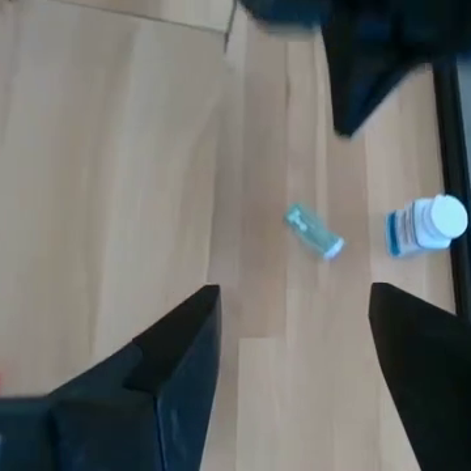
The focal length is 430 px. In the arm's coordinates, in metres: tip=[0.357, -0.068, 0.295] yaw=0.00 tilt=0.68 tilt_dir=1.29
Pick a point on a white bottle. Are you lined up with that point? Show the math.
White bottle: pixel (424, 226)
Going straight down, the gripper lands at: (195, 344)
Error right in the picture ≈ 0.202 m
Error up in the picture ≈ 0.107 m
Picture right, in the arm's axes = (cos(yaw), sin(yaw)) = (cos(0.00), sin(0.00)) = (1.000, 0.000)
Picture up, in the arm's axes = (-sin(yaw), cos(yaw)) = (0.000, 1.000)
Move = error right × picture right + error up × picture up = 0.202 × (1.000, 0.000) + 0.107 × (0.000, 1.000) = (0.202, 0.107) m
Goal = tip + move = (0.357, -0.068) + (0.202, 0.107) = (0.559, 0.039) m
Distance to move = √(0.202² + 0.107²) = 0.229 m
Lined up (within 0.02 m)? 0.229 ≥ 0.02, so no
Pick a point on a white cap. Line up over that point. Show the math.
White cap: pixel (448, 213)
Going straight down, the gripper lands at: (195, 344)
Error right in the picture ≈ 0.217 m
Error up in the picture ≈ 0.116 m
Picture right, in the arm's axes = (cos(yaw), sin(yaw)) = (cos(0.00), sin(0.00)) = (1.000, 0.000)
Picture up, in the arm's axes = (-sin(yaw), cos(yaw)) = (0.000, 1.000)
Move = error right × picture right + error up × picture up = 0.217 × (1.000, 0.000) + 0.116 × (0.000, 1.000) = (0.217, 0.116) m
Goal = tip + move = (0.357, -0.068) + (0.217, 0.116) = (0.574, 0.048) m
Distance to move = √(0.217² + 0.116²) = 0.246 m
Lined up before moving (within 0.02 m)? 0.246 ≥ 0.02, so no
